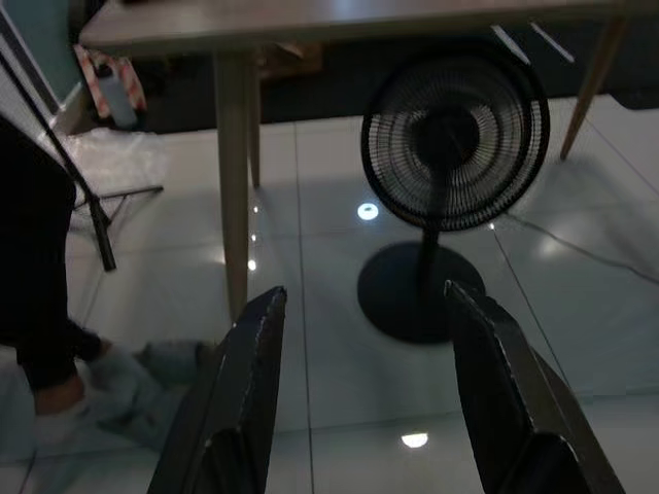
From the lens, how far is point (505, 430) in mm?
73

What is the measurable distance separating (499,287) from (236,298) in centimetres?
68.5

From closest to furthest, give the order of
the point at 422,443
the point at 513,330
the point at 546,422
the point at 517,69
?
the point at 546,422 → the point at 513,330 → the point at 517,69 → the point at 422,443

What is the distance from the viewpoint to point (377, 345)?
3.191 ft

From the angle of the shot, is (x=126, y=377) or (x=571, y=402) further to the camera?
(x=126, y=377)

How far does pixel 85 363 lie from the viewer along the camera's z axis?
0.837 m

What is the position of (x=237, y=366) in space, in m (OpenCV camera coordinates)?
(-0.016, 0.021, 0.074)

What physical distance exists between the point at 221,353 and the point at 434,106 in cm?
69.4

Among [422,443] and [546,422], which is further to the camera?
[422,443]

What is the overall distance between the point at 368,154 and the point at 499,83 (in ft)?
0.784

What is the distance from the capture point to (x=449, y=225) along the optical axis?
30.54 inches

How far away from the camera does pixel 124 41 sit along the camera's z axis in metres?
0.436

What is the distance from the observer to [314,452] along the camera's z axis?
82.0 centimetres

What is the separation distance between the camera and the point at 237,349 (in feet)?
0.248

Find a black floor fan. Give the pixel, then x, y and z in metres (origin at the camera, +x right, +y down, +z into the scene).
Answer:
(452, 145), at (0.214, -0.183, 0.730)

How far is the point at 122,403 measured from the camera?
0.835 m

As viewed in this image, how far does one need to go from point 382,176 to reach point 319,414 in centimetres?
49.6

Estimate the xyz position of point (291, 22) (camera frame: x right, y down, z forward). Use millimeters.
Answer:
(-41, -247, 451)
